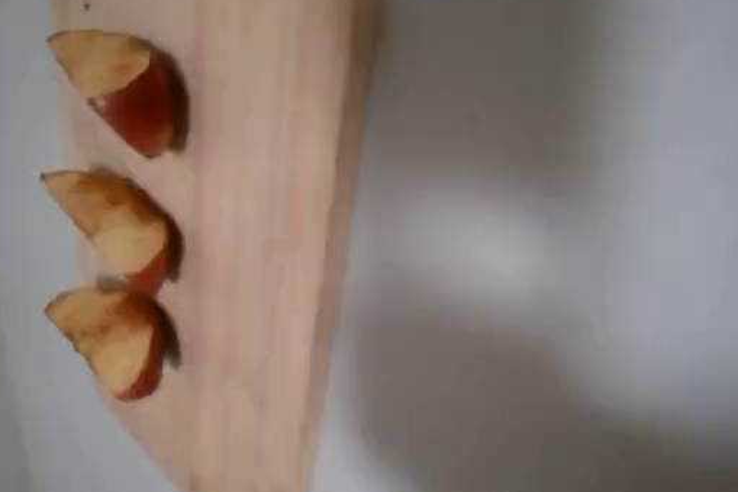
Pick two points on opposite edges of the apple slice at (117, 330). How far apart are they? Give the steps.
Real size: about 3.8 cm
Edges: (83, 288), (159, 382)
Apparent size = sqrt((159 - 83)^2 + (382 - 288)^2) = 121 px
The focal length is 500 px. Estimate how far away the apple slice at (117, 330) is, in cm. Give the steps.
Distance from the camera = focal length * real size / apparent size = 500 * 3.8 / 121 = 15.7 cm
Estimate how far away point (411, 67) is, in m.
0.090
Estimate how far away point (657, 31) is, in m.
0.067
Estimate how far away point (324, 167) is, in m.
0.100
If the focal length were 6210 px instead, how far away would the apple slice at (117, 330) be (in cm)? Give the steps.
Distance from the camera = focal length * real size / apparent size = 6210 * 3.8 / 121 = 195.0 cm
